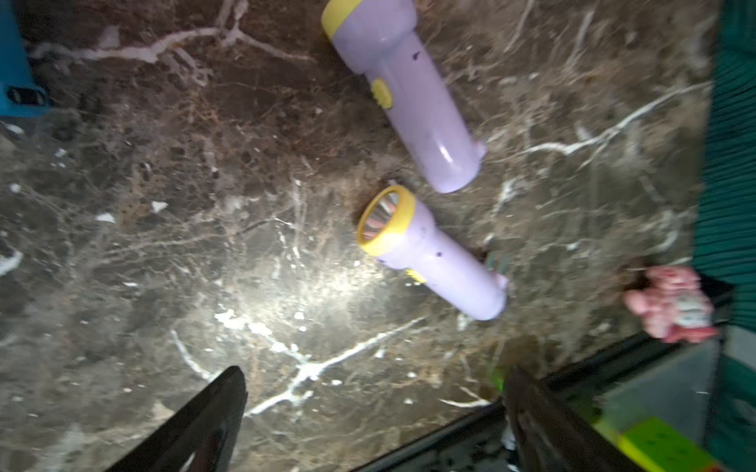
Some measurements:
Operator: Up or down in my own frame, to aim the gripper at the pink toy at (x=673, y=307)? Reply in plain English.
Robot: To aim directly at the pink toy at (x=673, y=307), the end effector must shift, in its own frame, down.
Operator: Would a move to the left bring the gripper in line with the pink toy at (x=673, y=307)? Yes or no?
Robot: no
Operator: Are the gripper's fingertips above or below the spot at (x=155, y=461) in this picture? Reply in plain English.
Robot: The gripper's fingertips appear above the spot at (x=155, y=461) in the picture.
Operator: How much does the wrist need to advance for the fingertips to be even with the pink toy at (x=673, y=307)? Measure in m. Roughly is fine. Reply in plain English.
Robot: The approach depth from the fingertips to the pink toy at (x=673, y=307) is about 0.13m.
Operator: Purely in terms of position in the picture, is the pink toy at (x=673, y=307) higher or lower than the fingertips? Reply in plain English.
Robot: In the picture, the pink toy at (x=673, y=307) appears higher than the fingertips.
